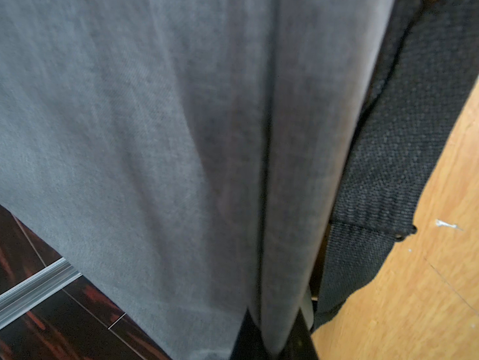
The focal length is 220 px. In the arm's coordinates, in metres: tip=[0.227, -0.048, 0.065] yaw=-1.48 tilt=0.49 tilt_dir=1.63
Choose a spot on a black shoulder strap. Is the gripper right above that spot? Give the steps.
Black shoulder strap: pixel (406, 133)
Where the gripper would land: (306, 225)
Gap right in the picture ~ 0.038 m
Gap up in the picture ~ 0.068 m
Picture right, in the arm's axes = (cos(yaw), sin(yaw)) = (cos(-1.48), sin(-1.48)) = (0.091, -0.996)
Picture up, in the arm's axes = (-sin(yaw), cos(yaw)) = (0.996, 0.091)
Move = gap right * picture right + gap up * picture up = 0.038 * (0.091, -0.996) + 0.068 * (0.996, 0.091) = (0.071, -0.032) m
Target = tip + move = (0.227, -0.048) + (0.071, -0.032) = (0.298, -0.080) m
Distance to move = sqrt(0.071**2 + (-0.032)**2) = 0.078 m
Lined up (within 0.02 m)? 0.078 >= 0.02, so no
